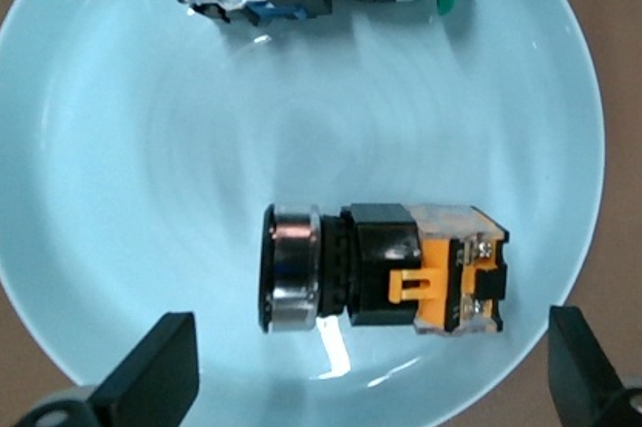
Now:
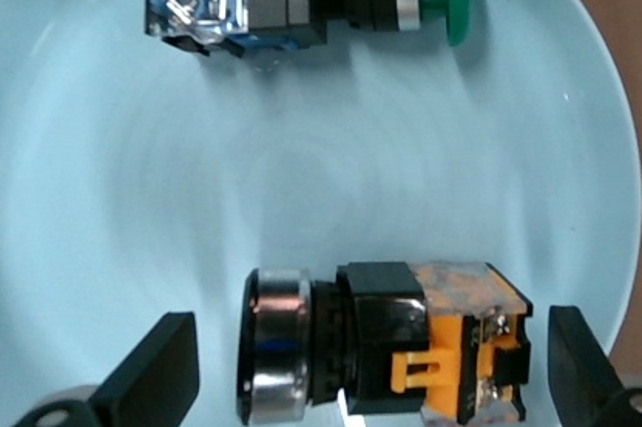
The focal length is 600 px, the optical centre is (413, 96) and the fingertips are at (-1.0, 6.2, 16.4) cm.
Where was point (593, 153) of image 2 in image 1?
[564, 112]
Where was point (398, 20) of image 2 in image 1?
out of view
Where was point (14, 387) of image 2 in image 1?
[64, 312]
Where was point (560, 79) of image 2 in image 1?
[536, 46]
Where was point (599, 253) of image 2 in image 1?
[568, 196]
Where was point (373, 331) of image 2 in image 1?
[373, 252]
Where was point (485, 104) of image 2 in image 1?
[470, 67]
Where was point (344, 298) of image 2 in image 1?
[349, 228]
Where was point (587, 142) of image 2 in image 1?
[559, 102]
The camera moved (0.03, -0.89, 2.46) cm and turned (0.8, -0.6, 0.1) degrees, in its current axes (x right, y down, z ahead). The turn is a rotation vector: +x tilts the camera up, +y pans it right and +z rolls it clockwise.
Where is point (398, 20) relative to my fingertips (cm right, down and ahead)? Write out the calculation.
Same point in image 1: out of view, so can't triangulate
Estimated depth ~ 15.0 cm
Right of the camera = (x - centre x) * depth / focal length = (398 - 413) * 15.0 / 600 = -0.4 cm
Down from the camera = (y - centre y) * depth / focal length = (20 - 96) * 15.0 / 600 = -1.9 cm
From the fingertips = (right, down, depth) - fingertips = (-0.4, -1.9, 15.0) - (-1.0, 6.2, 16.4) = (0.6, -8.1, -1.4) cm
Between the fingers? no
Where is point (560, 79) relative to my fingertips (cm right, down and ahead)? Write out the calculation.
Same point in image 1: (536, 46)
Lens distortion: small
Corrected for the turn = (536, 46) rotated by (-0.8, 0.6, -0.1) degrees = (542, 54)
Disparity in y = 54 - 79 = -25 px
Pixels from centre = 54 - 96 = -42 px
Depth = (focal length * move down - pixels from centre * move ahead) / disparity = (600 * (-0.89) - (-42) * 2.46) / (-25) = (-534 - (-103.32)) / (-25) = -430.68 / (-25) = 17.2 cm
Right of the camera = (x - centre x) * depth / focal length = (560 - 413) * 17.2 / 600 = 4.2 cm
Down from the camera = (y - centre y) * depth / focal length = (79 - 96) * 17.2 / 600 = -0.5 cm
From the fingertips = (right, down, depth) - fingertips = (4.2, -0.5, 17.2) - (-1.0, 6.2, 16.4) = (5.2, -6.7, 0.8) cm
Between the fingers? no
